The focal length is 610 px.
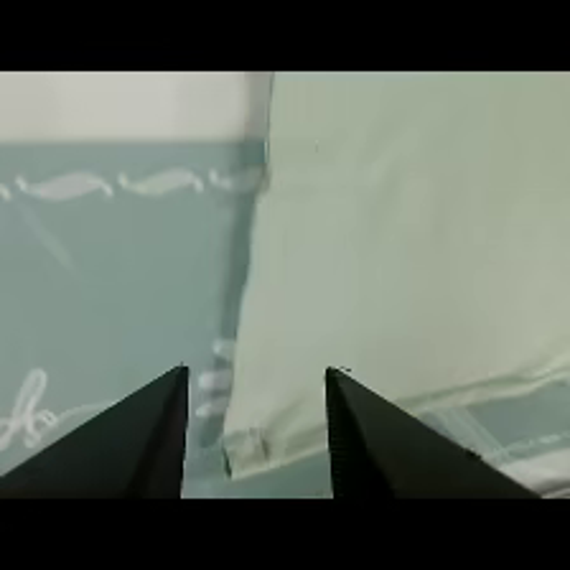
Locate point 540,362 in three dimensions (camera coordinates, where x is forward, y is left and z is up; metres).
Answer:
(0.417, -0.188, -0.046)

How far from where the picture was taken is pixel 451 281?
1.127 ft

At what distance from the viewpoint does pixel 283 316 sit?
1.019 feet

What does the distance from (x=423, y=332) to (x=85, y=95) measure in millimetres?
229

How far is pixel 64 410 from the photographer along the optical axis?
291mm

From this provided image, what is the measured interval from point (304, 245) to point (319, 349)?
0.220 feet

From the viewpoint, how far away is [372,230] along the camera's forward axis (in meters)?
0.304

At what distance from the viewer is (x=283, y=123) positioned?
256 millimetres

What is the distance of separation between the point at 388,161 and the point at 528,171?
8.9 centimetres

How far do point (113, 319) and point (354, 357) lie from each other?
0.460ft

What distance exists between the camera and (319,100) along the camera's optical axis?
25.6 cm

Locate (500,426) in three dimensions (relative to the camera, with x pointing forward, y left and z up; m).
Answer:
(0.440, -0.169, -0.095)

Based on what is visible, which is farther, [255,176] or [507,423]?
[507,423]

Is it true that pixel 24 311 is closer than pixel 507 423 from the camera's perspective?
Yes

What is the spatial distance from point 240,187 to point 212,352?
0.287ft

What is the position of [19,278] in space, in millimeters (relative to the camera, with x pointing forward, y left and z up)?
(250, 101, 7)

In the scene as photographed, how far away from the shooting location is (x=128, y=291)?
10.67 inches

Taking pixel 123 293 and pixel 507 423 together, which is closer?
pixel 123 293

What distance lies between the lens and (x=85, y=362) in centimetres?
28.1

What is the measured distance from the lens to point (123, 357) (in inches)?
11.32

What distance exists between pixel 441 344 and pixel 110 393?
0.196 meters
